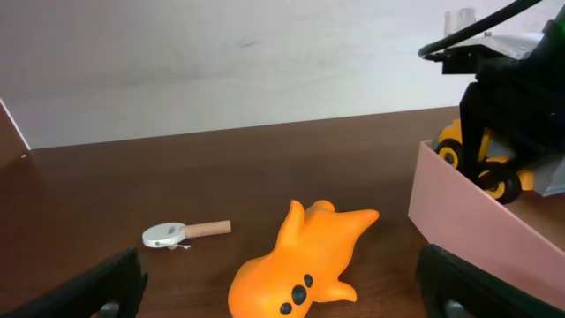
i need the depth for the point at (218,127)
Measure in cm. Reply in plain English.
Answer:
The distance from the camera to the point at (218,127) is 62.0 cm.
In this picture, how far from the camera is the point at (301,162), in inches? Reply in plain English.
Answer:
From the lens, the point at (301,162) is about 18.7 in away.
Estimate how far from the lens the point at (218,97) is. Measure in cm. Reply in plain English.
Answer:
Relative to the camera, the point at (218,97) sits at a depth of 58.8 cm.
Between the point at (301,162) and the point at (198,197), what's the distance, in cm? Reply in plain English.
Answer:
The Euclidean distance from the point at (301,162) to the point at (198,197) measures 17.2 cm.
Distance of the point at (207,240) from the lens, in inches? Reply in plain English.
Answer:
In camera coordinates, the point at (207,240) has a depth of 13.4 in.
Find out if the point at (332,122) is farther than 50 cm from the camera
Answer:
Yes
